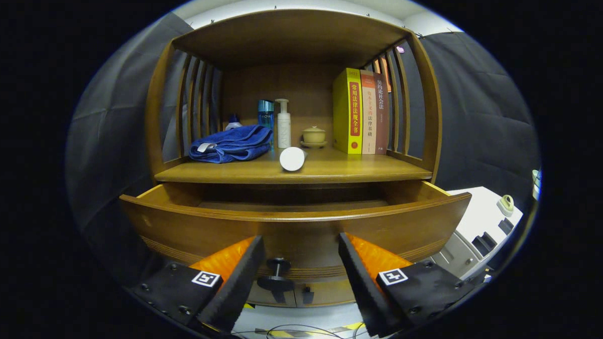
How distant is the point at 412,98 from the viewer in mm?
703

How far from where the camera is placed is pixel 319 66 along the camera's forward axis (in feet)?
1.534

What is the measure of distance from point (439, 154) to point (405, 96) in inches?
6.92

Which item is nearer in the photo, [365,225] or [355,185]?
[365,225]

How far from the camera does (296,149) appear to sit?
0.243 metres

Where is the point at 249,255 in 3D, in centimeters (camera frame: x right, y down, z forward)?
(-3.9, 7.2, 10.1)

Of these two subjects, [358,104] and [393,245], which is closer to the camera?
[393,245]

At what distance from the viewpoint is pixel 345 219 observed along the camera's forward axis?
138 millimetres

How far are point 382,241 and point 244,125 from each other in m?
0.546

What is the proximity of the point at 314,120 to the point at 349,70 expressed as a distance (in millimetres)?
232

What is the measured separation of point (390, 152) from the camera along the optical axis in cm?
38.7

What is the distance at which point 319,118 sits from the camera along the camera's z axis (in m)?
0.530

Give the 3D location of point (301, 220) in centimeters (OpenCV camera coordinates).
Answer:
(0.0, 5.2, 13.7)

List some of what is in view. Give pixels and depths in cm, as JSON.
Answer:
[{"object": "folded blue towel", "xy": [231, 145], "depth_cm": 31.0}, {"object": "countertop", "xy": [328, 173], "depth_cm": 23.4}, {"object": "wooden drawer", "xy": [297, 227], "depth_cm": 13.9}, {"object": "small lidded cup", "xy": [314, 135], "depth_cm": 47.6}, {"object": "blue bottle", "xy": [265, 113], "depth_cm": 46.5}, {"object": "white pump bottle", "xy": [283, 123], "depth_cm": 49.7}]

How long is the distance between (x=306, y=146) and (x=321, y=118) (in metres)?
0.124

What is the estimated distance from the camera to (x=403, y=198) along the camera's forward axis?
29.0 cm

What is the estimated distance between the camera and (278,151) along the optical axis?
0.447 m

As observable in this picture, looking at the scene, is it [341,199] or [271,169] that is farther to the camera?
[341,199]
